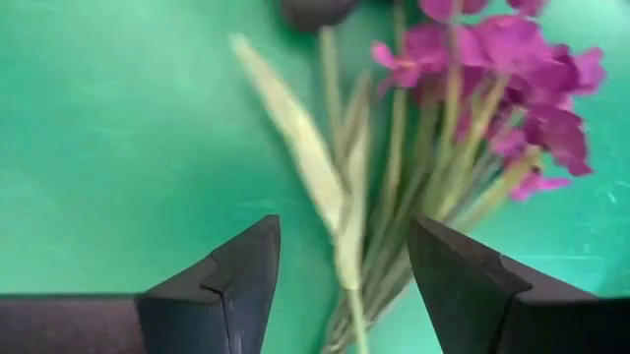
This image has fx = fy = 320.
I'm wondering how far the loose magenta-purple spray at pixel (x=512, y=68) is from pixel (x=96, y=26).
18.2 cm

At what distance from the camera does pixel (x=48, y=146) appear?
13.4 cm

what is distance of the loose magenta-purple spray at pixel (x=512, y=68) to the camera
13.9 cm

Depth of pixel (x=390, y=184) from the viewer?
14.7 cm

Could you tell me how far apart pixel (x=151, y=93) and pixel (x=390, y=184) really are?
11.5 cm

How far is pixel (x=96, y=26) from where the picture was taken?
13.6 cm

Let me know the depth of pixel (x=504, y=244).
17.5 cm

